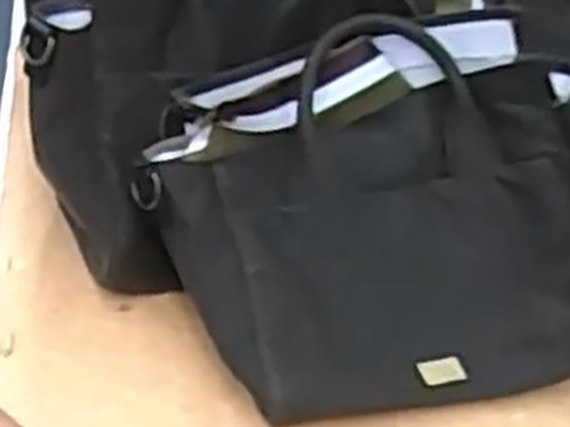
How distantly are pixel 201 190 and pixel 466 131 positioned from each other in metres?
0.176

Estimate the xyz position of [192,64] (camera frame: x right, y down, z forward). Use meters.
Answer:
(-0.059, -0.094, 0.694)

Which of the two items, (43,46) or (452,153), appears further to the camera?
(452,153)

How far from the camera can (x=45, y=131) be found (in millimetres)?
659

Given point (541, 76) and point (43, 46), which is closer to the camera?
point (43, 46)

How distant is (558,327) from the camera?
71.5cm

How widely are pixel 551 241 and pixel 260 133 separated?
0.196 meters

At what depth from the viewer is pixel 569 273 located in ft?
2.341

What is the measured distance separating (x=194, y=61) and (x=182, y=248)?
0.120 meters

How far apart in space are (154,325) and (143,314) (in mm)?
11

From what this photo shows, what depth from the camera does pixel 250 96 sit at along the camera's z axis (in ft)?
2.218

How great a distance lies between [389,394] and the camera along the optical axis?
695mm

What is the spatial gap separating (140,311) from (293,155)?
5.55 inches

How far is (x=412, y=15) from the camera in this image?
70.8 centimetres

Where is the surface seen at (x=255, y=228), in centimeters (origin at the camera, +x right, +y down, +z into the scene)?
(-1.8, 0.9, 69.6)

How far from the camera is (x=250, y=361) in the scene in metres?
0.659

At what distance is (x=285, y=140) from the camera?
69.8cm

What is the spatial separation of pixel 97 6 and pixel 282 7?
4.74 inches

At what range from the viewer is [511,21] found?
2.265 ft

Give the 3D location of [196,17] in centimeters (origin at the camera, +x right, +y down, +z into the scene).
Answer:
(-5.6, -12.4, 69.5)
